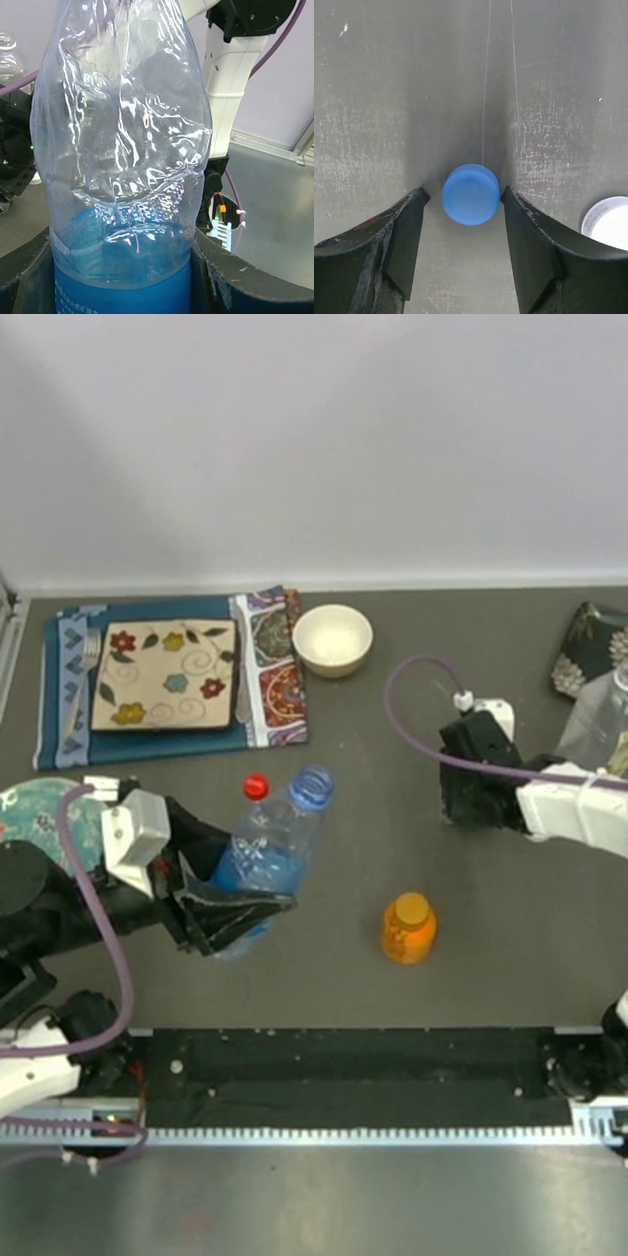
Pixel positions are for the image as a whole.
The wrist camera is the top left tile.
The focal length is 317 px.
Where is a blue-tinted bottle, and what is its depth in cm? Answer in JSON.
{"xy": [120, 149], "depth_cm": 9.0}
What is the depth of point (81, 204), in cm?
9.1
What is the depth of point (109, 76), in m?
0.090
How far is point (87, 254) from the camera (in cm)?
9.1
